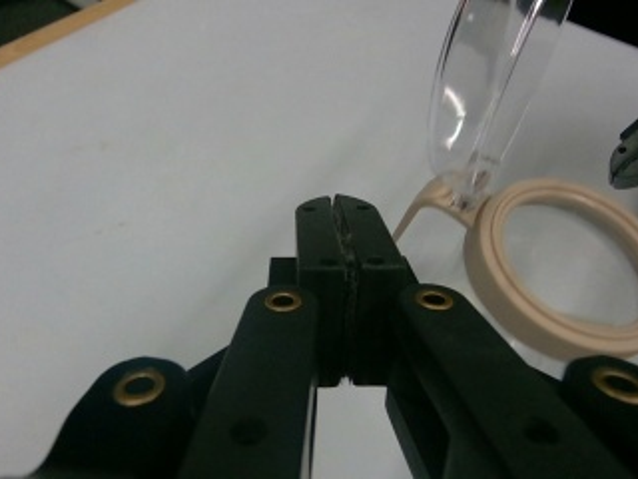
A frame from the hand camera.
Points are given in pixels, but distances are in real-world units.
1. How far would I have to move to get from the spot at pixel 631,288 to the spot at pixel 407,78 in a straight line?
233 mm.
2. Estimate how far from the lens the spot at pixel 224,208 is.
280 mm.
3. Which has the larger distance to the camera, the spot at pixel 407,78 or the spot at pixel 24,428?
The spot at pixel 407,78.
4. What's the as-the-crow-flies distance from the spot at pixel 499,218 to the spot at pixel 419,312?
124 mm.
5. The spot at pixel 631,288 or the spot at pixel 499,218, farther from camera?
The spot at pixel 631,288.
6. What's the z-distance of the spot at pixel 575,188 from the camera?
196 mm.
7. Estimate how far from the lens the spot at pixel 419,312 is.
75 mm.
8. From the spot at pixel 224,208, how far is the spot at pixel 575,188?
195 mm.
